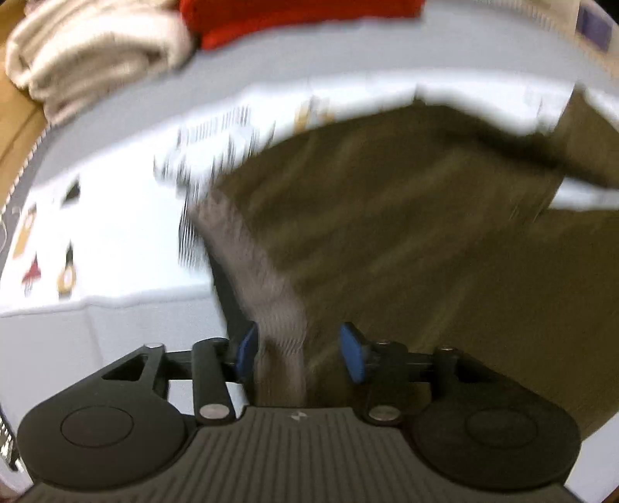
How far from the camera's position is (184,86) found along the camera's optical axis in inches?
19.69

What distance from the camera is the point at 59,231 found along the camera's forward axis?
38.7 cm

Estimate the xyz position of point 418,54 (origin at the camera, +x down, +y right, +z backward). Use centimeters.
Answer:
(-38.4, 22.7, -41.0)

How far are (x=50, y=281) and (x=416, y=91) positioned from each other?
639 mm

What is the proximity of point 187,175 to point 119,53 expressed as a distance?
0.547 meters

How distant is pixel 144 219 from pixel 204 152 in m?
0.122

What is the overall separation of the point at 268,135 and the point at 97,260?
0.937 ft

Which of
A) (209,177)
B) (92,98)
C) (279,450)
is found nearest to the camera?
(279,450)

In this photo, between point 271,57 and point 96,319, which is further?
point 271,57

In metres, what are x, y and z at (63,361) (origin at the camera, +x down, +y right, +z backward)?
(0.132, -0.307, -0.277)

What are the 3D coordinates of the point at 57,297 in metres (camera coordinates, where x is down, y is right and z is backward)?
(0.055, -0.353, -0.324)

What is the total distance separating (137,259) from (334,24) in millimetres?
648

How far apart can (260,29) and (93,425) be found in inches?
31.24

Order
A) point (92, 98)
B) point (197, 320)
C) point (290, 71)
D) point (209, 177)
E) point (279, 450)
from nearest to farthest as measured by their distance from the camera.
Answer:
1. point (279, 450)
2. point (197, 320)
3. point (209, 177)
4. point (290, 71)
5. point (92, 98)

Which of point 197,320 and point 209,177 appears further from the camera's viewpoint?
point 209,177

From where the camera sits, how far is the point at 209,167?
1.159 feet

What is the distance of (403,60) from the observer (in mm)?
405

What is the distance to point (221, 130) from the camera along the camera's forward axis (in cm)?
38.4

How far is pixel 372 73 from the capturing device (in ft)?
1.295

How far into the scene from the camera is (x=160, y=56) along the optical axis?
533 millimetres

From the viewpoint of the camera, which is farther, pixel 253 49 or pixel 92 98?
pixel 92 98

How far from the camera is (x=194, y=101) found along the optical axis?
1.482ft

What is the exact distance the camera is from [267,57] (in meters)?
0.482
